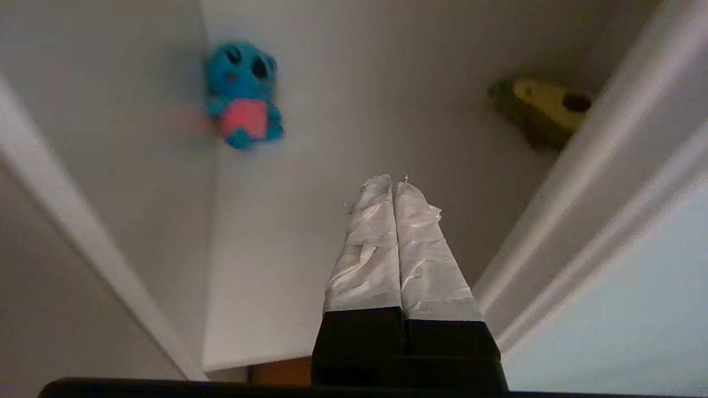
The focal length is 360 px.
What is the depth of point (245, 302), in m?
0.462
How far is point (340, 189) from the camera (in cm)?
64.2
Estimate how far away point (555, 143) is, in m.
0.751
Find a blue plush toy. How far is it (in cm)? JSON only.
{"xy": [244, 94], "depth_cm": 69.0}
